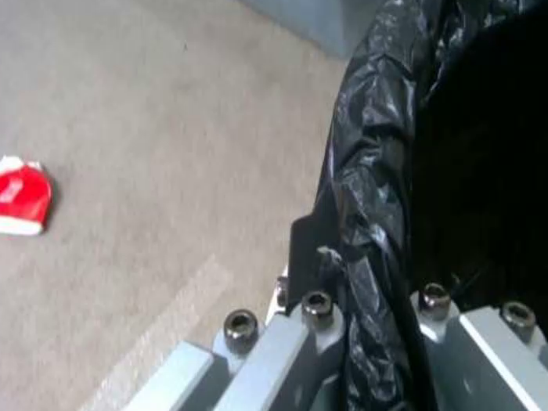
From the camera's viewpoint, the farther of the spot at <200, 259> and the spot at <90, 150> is the spot at <90, 150>.
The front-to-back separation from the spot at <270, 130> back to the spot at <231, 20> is 162 mm.
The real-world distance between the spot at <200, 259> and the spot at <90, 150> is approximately 283 mm.
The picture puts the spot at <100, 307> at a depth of 517 mm.
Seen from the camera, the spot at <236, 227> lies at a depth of 535 mm.
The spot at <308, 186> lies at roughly 549 mm from the camera.
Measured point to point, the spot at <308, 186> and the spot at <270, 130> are 107 mm apart.
